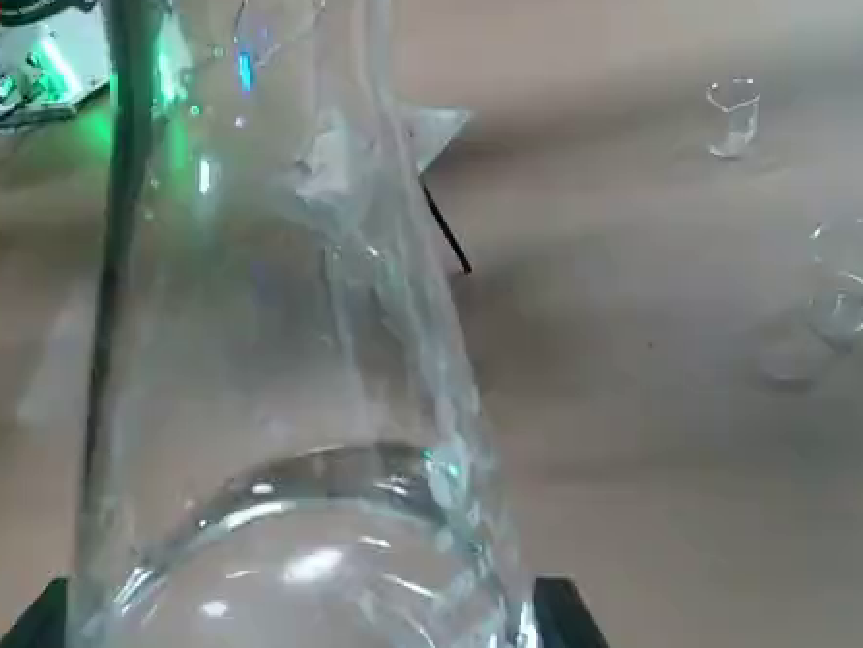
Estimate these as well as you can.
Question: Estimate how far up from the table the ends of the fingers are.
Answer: 10.9 inches.

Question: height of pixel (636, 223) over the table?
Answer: 0.0 inches.

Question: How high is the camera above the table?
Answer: 16.5 inches.

